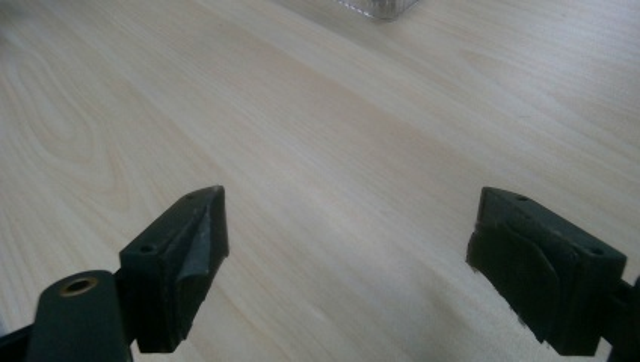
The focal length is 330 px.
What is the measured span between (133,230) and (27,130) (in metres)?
0.111

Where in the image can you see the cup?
(382,6)

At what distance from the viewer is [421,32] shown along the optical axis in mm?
205

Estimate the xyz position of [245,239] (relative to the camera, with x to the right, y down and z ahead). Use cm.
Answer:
(-3.3, 2.6, 14.6)

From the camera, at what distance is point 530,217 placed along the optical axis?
75 millimetres

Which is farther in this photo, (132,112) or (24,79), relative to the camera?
(24,79)

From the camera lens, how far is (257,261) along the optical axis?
0.140 m

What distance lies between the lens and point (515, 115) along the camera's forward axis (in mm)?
166

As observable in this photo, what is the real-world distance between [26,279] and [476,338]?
0.626 feet

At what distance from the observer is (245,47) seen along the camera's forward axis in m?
0.215

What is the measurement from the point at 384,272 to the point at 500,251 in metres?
0.056

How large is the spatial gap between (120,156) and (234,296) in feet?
0.347

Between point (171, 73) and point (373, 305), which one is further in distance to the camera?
point (171, 73)

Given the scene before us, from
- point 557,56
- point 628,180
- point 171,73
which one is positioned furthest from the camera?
point 171,73

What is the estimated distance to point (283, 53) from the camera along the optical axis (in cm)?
20.8

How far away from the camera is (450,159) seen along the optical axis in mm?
157

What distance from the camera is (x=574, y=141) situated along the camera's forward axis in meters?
0.155

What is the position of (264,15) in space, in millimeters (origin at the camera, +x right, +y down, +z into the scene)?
(-38, -117, 231)
